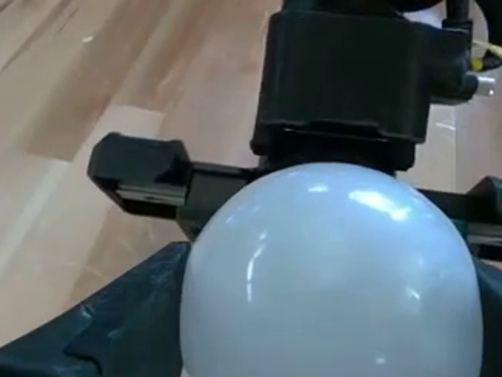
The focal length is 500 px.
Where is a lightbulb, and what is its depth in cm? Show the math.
Position in the image: (328, 300)
Endpoints: (180, 306), (481, 306)
Span in pixels = 481 - 180 = 301 px
Real span ≈ 5.0 cm
Distance = focal length * real span / span in pixels = 500 * 5.0 / 301 = 8.3 cm
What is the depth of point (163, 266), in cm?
9.0
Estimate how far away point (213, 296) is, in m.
0.082
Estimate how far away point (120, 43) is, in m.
0.363
